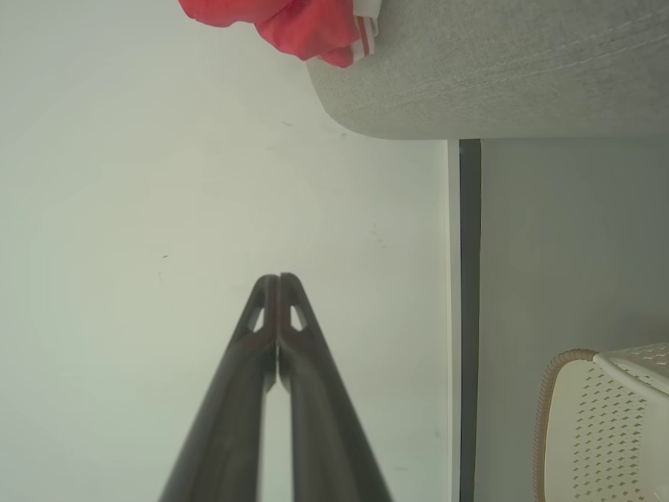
**Question:** Between the spot at x=387, y=209 and the spot at x=592, y=4, which is further from where the shot was taken?
(A) the spot at x=592, y=4
(B) the spot at x=387, y=209
**Answer:** (B)

**Question:** distance from camera to the spot at x=95, y=439?
(A) 36.3 cm
(B) 59.9 cm
**Answer:** (B)

**Question:** please estimate depth for the spot at x=269, y=59
(A) 444.3 cm
(B) 54.9 cm
(C) 110.3 cm
(D) 221.4 cm
**Answer:** (B)

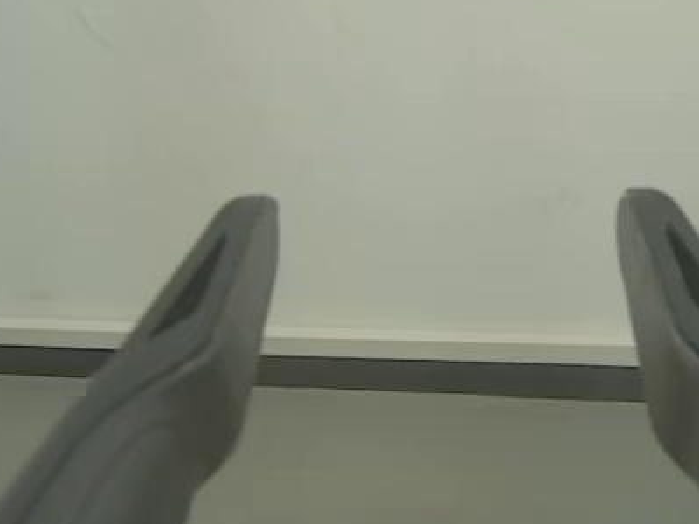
**Question:** Between the spot at x=69, y=325 and the spot at x=425, y=154, which is further from where the shot was taken?
(A) the spot at x=69, y=325
(B) the spot at x=425, y=154
**Answer:** (A)

**Question:** distance from camera to the spot at x=357, y=395?
(A) 80.8 cm
(B) 164.2 cm
**Answer:** (A)

**Question:** please estimate depth for the spot at x=165, y=198
(A) 74.5 cm
(B) 108.0 cm
**Answer:** (A)

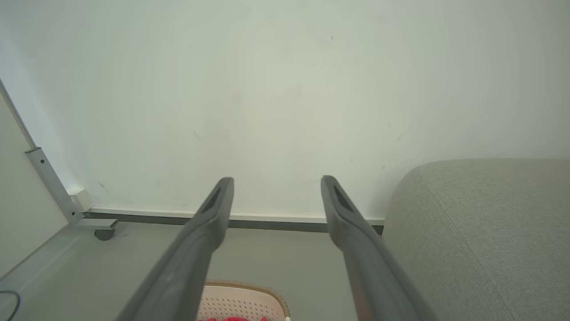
**Question:** Between the spot at x=476, y=148 and the spot at x=85, y=189, which is further from where the shot was taken?
(A) the spot at x=85, y=189
(B) the spot at x=476, y=148
**Answer:** (A)

**Question:** distance from camera to the spot at x=250, y=89?
(A) 33.4 cm
(B) 57.3 cm
**Answer:** (B)

**Question:** please estimate depth for the spot at x=366, y=161
(A) 59.9 cm
(B) 34.3 cm
**Answer:** (A)

